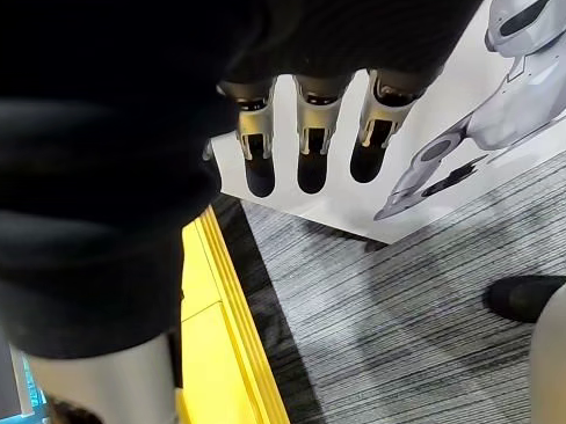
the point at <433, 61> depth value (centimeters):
7.9
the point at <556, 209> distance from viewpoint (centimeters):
47.2
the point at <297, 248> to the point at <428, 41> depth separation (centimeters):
61.0
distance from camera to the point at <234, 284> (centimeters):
54.6
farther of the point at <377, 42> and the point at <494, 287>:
point at <494, 287>
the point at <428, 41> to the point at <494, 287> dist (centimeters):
51.7
